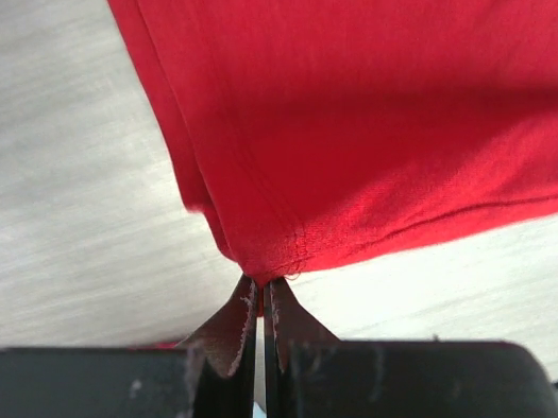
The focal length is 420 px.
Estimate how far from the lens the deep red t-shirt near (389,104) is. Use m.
0.206
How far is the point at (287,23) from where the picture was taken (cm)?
18.4
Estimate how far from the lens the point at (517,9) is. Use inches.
7.5
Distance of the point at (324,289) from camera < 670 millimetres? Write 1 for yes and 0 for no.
1
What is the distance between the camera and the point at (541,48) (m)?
0.201
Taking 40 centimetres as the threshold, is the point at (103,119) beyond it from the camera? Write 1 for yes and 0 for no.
0
